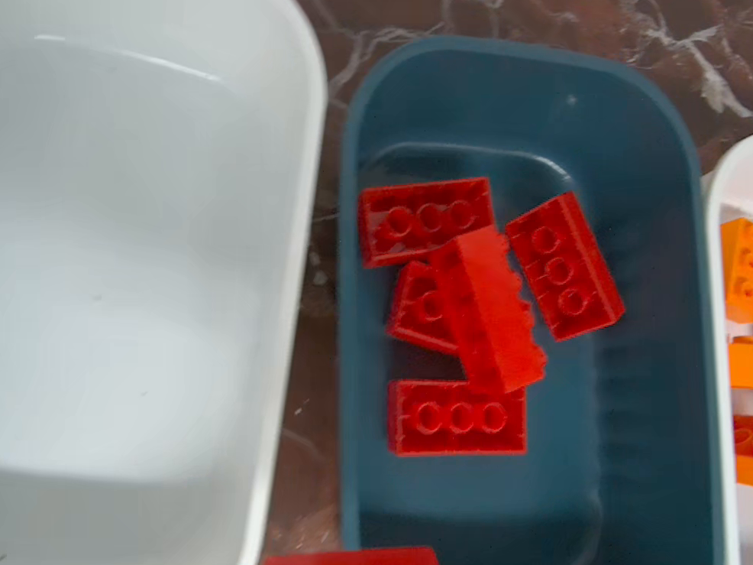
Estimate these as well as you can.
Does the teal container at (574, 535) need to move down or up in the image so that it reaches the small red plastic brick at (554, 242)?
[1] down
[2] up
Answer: 2
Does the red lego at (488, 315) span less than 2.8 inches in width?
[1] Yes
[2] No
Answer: 1
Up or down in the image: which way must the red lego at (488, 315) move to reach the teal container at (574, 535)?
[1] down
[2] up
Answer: 1
